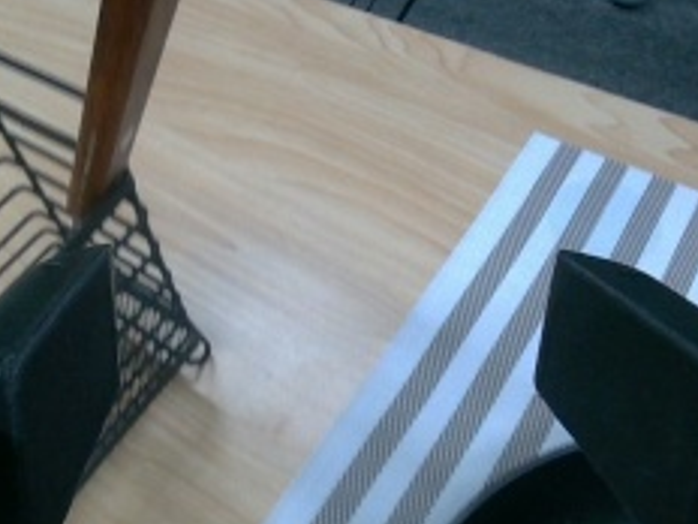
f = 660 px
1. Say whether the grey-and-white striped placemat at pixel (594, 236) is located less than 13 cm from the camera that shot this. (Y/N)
N
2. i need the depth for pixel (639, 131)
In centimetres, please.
about 35.8 cm
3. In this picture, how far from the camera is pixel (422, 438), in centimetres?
about 26.4 cm
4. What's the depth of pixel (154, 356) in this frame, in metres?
about 0.277 m
